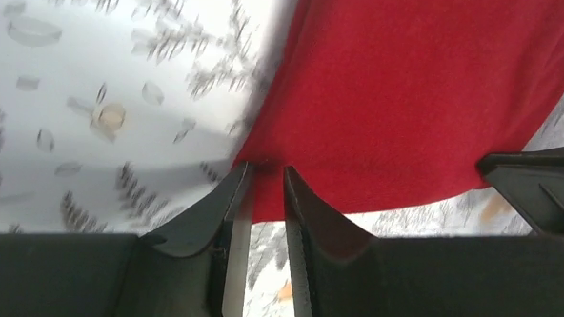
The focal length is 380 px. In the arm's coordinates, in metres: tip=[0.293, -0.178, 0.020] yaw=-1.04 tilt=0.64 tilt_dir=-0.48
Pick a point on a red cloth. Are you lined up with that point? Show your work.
Red cloth: at (433, 51)
Going straight down, the gripper lands at: (261, 168)
Error right in the image ≈ 0.091 m
Error up in the image ≈ 0.033 m
Image right, in the arm's axes = (cos(yaw), sin(yaw)) = (cos(-1.04), sin(-1.04)) = (0.506, -0.862)
Image up, in the arm's axes = (-sin(yaw), cos(yaw)) = (0.862, 0.506)
Move = error right × image right + error up × image up = 0.091 × (0.506, -0.862) + 0.033 × (0.862, 0.506) = (0.074, -0.062) m
New position = tip + move = (0.293, -0.178) + (0.074, -0.062) = (0.367, -0.240) m
Distance to move = √(0.074² + (-0.062)²) = 0.097 m
Lined up (within 0.02 m)? 0.097 ≥ 0.02, so no
